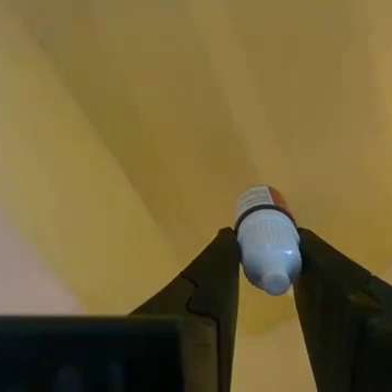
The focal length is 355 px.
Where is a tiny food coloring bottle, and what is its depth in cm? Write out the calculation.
Location: (268, 235)
Endpoints: (240, 245), (299, 235)
Apparent size = √((299 - 240)² + (245 - 235)²) = 60 px
Physical size ≈ 1.6 cm
Distance from the camera = focal length · physical size / apparent size = 355 · 1.6 / 60 = 9.5 cm
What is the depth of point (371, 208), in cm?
16.5
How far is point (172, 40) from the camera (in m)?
0.130
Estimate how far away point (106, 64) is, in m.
0.129
